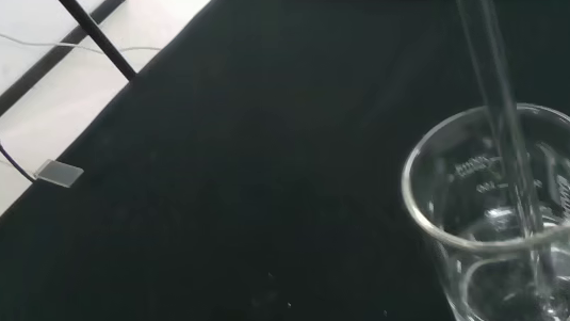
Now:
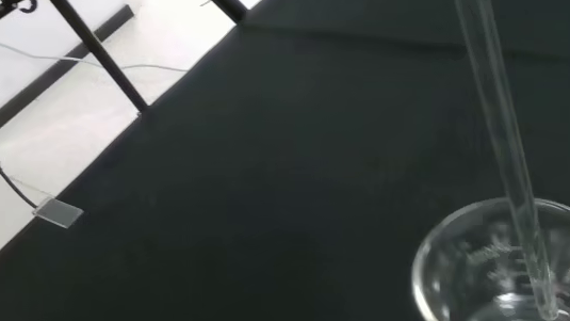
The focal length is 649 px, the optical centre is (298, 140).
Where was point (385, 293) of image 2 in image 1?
[380, 224]
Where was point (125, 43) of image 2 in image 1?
[118, 27]
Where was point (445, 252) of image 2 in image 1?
[434, 162]
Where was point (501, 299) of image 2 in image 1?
[491, 213]
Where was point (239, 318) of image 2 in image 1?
[240, 258]
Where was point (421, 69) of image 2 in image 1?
[409, 13]
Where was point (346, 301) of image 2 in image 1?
[343, 234]
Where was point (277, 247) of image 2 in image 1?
[274, 191]
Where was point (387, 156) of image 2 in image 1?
[378, 97]
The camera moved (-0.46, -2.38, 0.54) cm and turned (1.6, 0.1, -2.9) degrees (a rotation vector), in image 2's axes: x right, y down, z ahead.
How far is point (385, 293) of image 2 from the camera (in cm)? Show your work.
In image 1: (380, 224)
Lens distortion: small
Without the rotation = (380, 224) rotated by (-1.6, -0.1, 2.9) degrees = (374, 247)
Parallax in y = 247 - 293 = -46 px
Pixels from centre = 247 - 140 = 107 px
Depth = (focal length * move down - pixels from centre * move ahead) / parallax = (649 * (-2.38) - 107 * 0.54) / (-46) = (-1544.62 - 57.78) / (-46) = -1602.4 / (-46) = 34.8 cm
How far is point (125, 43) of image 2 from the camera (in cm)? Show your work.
In image 1: (118, 27)
Lens distortion: small
Without the rotation = (118, 27) rotated by (-1.6, -0.1, 2.9) degrees = (123, 37)
Parallax in y = 37 - 43 = -6 px, too small to triangulate
Depth by eye ~ 231.1 cm
